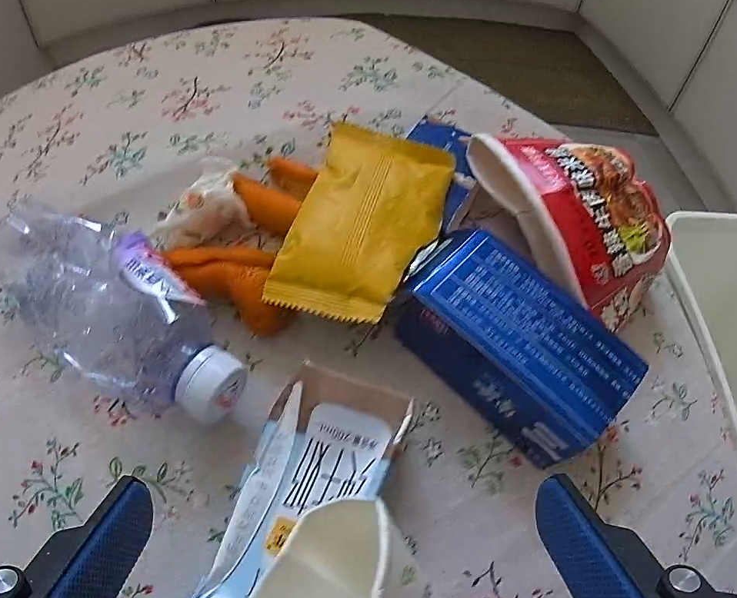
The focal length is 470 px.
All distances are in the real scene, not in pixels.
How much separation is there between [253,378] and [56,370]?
113 millimetres

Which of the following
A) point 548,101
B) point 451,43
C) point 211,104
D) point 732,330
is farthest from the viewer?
point 451,43

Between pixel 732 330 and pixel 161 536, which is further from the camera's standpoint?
pixel 732 330

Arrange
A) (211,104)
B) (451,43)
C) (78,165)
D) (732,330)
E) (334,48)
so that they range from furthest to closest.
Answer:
(451,43), (732,330), (334,48), (211,104), (78,165)

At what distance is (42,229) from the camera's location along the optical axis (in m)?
0.215

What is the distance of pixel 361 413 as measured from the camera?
187mm

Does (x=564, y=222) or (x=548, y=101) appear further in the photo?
(x=548, y=101)

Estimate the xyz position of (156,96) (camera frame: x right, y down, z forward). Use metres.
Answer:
(-0.160, -0.161, 0.319)

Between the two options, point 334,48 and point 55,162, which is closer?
point 55,162

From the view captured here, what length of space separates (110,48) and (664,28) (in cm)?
110.1

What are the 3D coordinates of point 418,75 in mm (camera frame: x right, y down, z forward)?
(41, -180, 351)

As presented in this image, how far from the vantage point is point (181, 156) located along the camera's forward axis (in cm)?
28.5

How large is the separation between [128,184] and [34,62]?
2.650ft

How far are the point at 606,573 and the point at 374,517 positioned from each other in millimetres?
78

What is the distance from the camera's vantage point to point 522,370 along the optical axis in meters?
0.192

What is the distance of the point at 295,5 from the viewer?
84.6 cm

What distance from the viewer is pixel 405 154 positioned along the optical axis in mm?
272

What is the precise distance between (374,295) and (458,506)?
0.337 feet

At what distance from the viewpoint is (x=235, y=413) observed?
0.213m

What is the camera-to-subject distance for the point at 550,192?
0.224m

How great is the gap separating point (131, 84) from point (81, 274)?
0.682ft

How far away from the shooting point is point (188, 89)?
12.80 inches

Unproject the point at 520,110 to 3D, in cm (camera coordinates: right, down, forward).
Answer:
(12.0, -15.2, 34.5)
